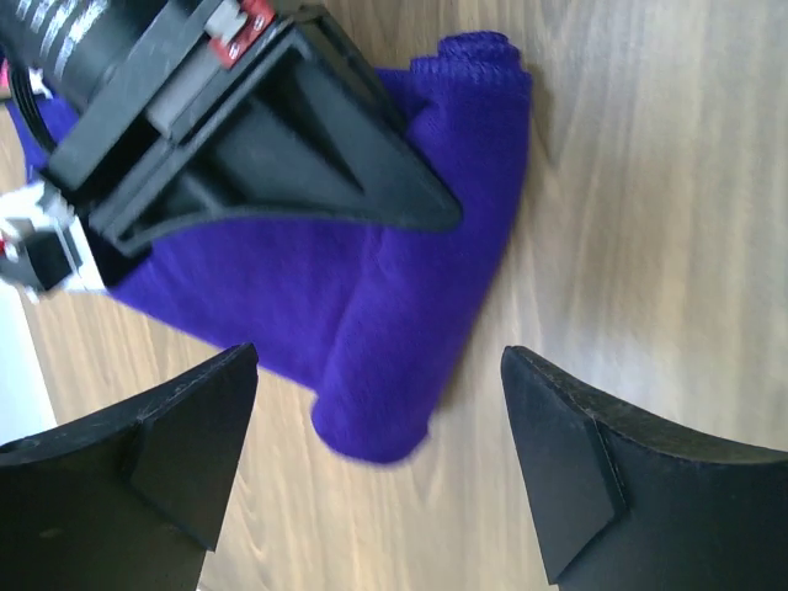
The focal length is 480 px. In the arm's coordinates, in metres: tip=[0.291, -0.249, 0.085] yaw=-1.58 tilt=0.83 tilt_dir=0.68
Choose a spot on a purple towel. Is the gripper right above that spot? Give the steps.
Purple towel: pixel (360, 313)
Where the gripper would land: (455, 314)
Offset right in the image ≈ -0.036 m
Offset up in the image ≈ -0.002 m
Image right, in the arm's axes = (cos(yaw), sin(yaw)) = (cos(-1.58), sin(-1.58)) = (-0.009, -1.000)
Image up, in the arm's axes = (-sin(yaw), cos(yaw)) = (1.000, -0.009)
Move = offset right * image right + offset up * image up = -0.036 * (-0.009, -1.000) + (-0.002) * (1.000, -0.009) = (-0.002, 0.036) m
New position = tip + move = (0.291, -0.249) + (-0.002, 0.036) = (0.289, -0.213) m
Length of the move = sqrt((-0.002)^2 + 0.036^2) = 0.036 m
Lined up (within 0.02 m)? 0.036 >= 0.02, so no
